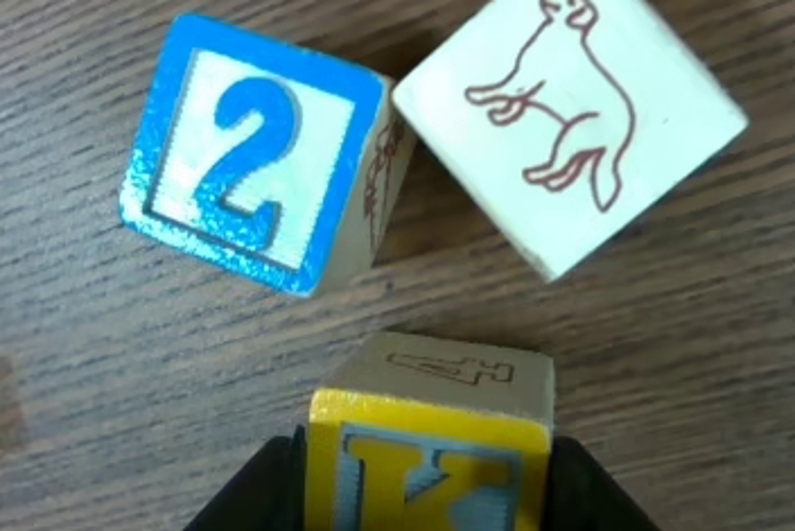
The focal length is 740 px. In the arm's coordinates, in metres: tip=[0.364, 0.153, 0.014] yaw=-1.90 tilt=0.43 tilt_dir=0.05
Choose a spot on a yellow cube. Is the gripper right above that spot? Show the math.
Yellow cube: pixel (427, 441)
Spot straight below the gripper: (422, 472)
Gap right in the picture ~ 0.002 m
Gap up in the picture ~ 0.007 m
Picture right, in the arm's axes = (cos(yaw), sin(yaw)) = (cos(-1.90), sin(-1.90)) = (-0.323, -0.946)
Picture up, in the arm's axes = (-sin(yaw), cos(yaw)) = (0.946, -0.323)
Move = gap right * picture right + gap up * picture up = 0.002 * (-0.323, -0.946) + 0.007 * (0.946, -0.323) = (0.006, -0.004) m
Target = tip + move = (0.364, 0.153) + (0.006, -0.004) = (0.370, 0.149) m
Length of the move = sqrt(0.006**2 + (-0.004)**2) = 0.007 m
Lined up (within 0.02 m)? 0.007 < 0.02, so yes
